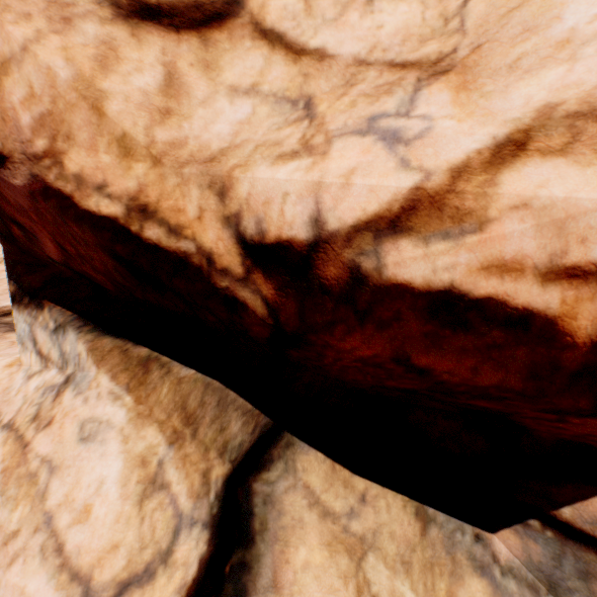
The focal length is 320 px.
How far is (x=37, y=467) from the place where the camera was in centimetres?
343

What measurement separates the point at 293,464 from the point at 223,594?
1.47 meters

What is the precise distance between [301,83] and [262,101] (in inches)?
17.2

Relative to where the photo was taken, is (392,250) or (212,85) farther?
(212,85)

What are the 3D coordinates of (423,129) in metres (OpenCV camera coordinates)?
(1.01, -1.37, 2.59)

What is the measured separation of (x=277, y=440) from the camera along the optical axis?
14.3ft

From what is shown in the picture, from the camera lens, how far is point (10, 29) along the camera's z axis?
282 centimetres

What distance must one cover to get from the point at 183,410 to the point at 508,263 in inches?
151

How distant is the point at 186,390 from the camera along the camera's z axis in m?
4.15

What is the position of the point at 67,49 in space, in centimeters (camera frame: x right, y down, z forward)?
(-208, -225, 292)

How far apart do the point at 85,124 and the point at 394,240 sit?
9.89 ft

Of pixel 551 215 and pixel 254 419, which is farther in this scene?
pixel 254 419

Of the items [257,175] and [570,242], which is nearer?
[570,242]

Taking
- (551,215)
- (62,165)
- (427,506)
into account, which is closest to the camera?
(551,215)

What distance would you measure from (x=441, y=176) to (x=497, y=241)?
59 centimetres

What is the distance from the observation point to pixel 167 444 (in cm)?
382

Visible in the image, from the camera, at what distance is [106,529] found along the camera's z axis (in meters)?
2.97

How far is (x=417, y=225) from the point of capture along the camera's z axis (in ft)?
7.72

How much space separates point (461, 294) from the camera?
239 centimetres

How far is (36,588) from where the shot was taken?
281cm

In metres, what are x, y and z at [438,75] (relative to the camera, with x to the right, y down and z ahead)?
(1.29, -2.06, 2.94)

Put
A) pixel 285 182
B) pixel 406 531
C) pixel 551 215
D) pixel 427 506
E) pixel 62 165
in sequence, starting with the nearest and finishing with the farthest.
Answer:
1. pixel 551 215
2. pixel 285 182
3. pixel 62 165
4. pixel 406 531
5. pixel 427 506

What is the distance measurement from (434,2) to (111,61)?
132 inches
